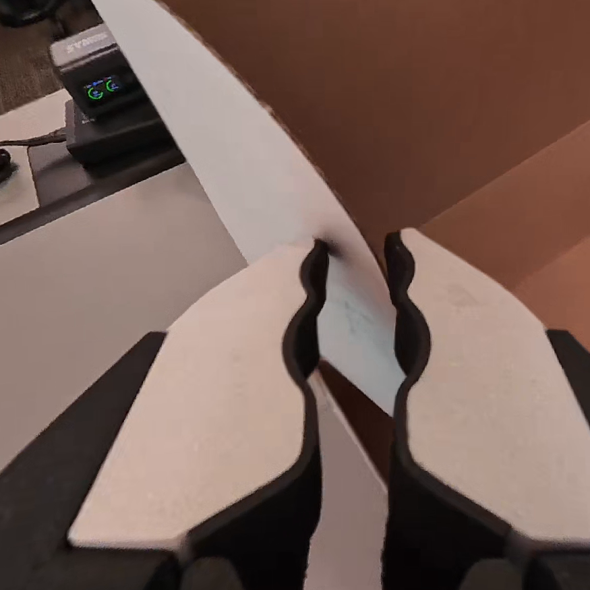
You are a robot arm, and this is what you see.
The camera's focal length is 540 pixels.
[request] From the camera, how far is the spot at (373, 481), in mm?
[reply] about 361 mm
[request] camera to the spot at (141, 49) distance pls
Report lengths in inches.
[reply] about 5.0 in
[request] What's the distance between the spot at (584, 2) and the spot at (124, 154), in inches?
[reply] about 17.7 in
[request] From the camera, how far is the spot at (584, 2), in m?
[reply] about 0.212 m
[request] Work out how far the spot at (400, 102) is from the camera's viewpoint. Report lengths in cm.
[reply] about 21.2 cm
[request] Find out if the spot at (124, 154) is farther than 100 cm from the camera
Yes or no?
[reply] no
